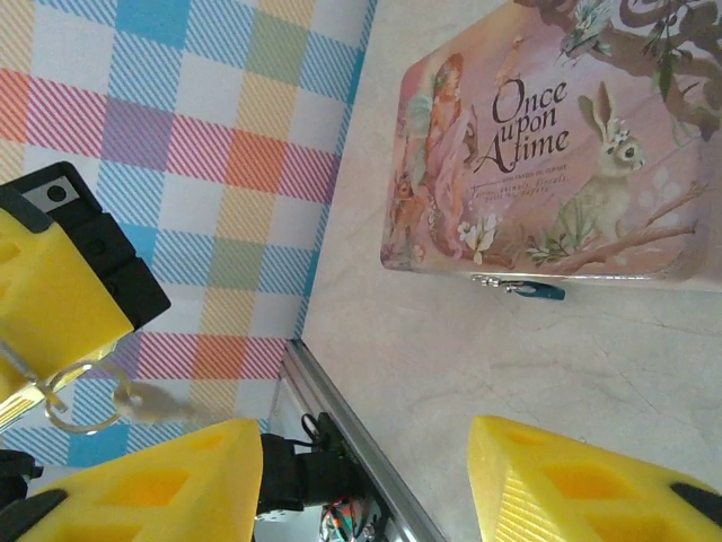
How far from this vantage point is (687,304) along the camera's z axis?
24.9cm

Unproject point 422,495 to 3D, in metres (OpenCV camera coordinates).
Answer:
(0.066, 0.221, 0.437)

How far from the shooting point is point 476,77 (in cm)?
30.5

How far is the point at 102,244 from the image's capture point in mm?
176

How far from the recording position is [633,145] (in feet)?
0.660

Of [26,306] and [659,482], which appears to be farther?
[26,306]

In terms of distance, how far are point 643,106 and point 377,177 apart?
1.349ft

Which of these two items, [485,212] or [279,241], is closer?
[485,212]

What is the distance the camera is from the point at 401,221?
1.212 feet

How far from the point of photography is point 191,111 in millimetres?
657

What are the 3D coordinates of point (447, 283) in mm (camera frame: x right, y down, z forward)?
(91, 11, 441)

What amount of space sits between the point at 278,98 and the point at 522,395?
1.889 ft

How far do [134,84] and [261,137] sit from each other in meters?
0.190

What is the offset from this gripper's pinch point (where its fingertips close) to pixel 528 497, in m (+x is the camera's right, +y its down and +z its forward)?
(0.023, -0.004, -0.032)

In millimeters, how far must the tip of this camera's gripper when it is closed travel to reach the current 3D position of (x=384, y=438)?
445

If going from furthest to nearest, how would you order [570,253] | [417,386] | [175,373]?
[175,373] > [417,386] > [570,253]

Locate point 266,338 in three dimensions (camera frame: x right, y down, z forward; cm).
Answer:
(-16.4, 12.1, 81.7)

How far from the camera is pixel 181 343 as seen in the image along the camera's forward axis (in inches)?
29.63

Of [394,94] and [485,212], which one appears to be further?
[394,94]

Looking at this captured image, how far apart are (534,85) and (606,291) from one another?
0.467ft

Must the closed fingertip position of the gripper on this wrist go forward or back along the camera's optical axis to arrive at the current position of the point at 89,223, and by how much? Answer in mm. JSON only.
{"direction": "forward", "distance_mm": 79}

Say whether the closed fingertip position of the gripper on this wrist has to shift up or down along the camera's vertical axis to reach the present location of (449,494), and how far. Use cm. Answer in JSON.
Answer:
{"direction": "down", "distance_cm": 16.8}

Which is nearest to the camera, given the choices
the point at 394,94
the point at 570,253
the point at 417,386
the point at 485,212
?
the point at 570,253

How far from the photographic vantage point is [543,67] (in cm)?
25.4

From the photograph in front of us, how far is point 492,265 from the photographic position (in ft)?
0.891

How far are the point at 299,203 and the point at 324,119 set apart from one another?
0.485 feet

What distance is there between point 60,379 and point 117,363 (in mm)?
709
